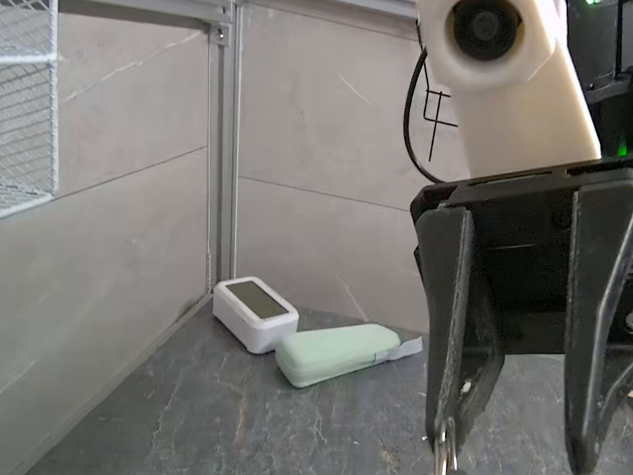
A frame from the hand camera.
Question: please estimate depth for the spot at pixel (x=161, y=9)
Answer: 58.5 centimetres

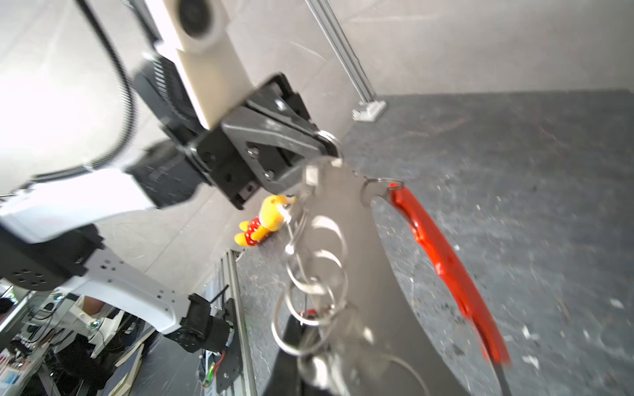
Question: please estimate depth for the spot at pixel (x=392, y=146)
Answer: 54.7 centimetres

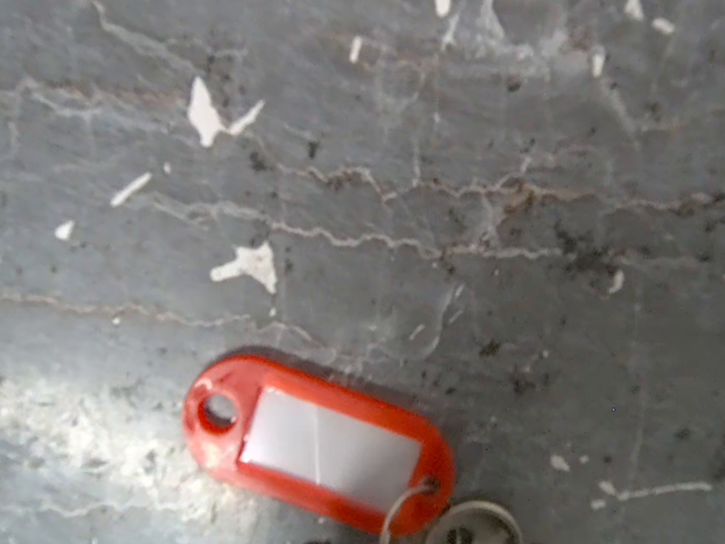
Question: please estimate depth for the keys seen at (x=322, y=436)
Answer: 9.9 centimetres

